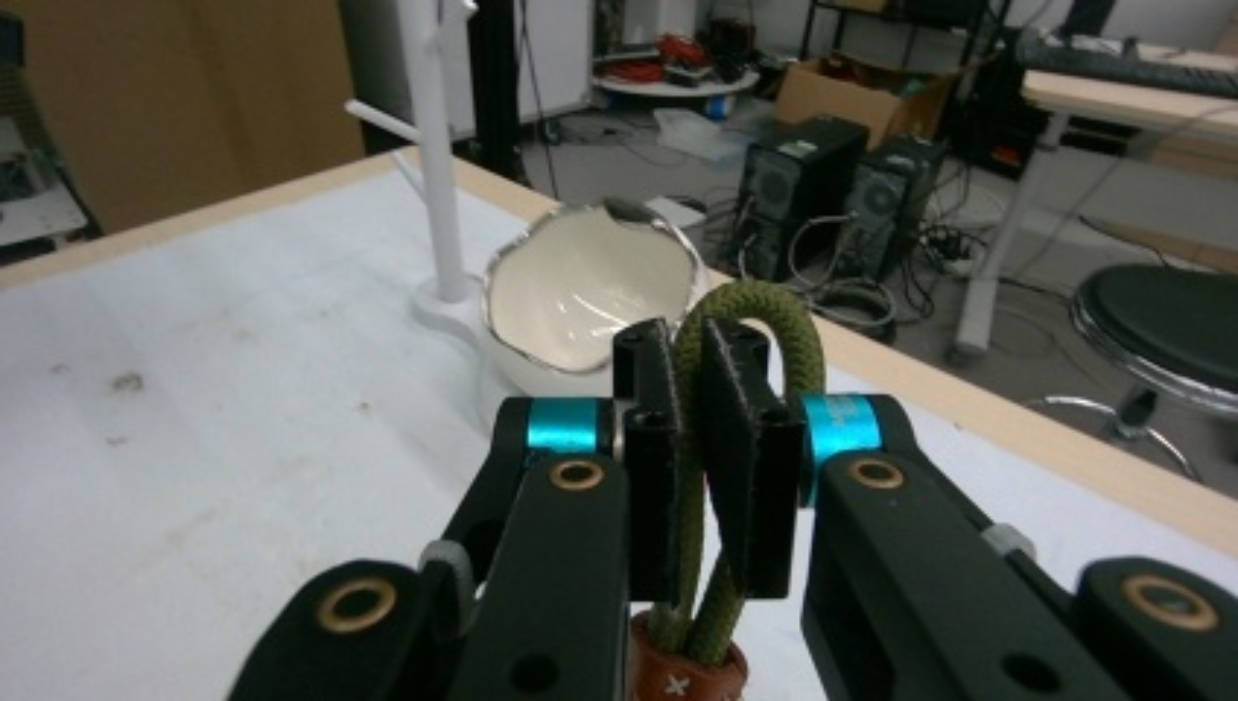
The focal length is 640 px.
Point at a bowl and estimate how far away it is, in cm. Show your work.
Location: (600, 270)
Opposite edges: (503, 372), (658, 217)
Apparent size = sqrt((658 - 503)^2 + (372 - 217)^2) = 219 px
Real size: about 12.5 cm
Distance from the camera = focal length * real size / apparent size = 640 * 12.5 / 219 = 36.5 cm
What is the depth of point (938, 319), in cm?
167.0
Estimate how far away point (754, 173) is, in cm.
166.3
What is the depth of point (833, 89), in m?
2.373
